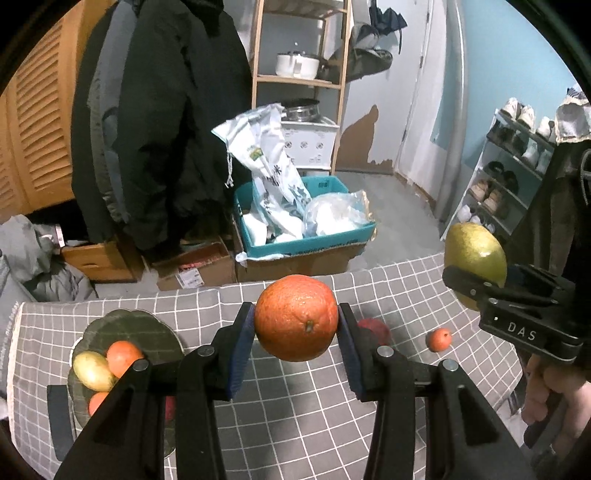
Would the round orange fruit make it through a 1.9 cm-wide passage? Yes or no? No
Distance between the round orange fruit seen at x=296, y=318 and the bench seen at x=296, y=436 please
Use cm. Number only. 25.6
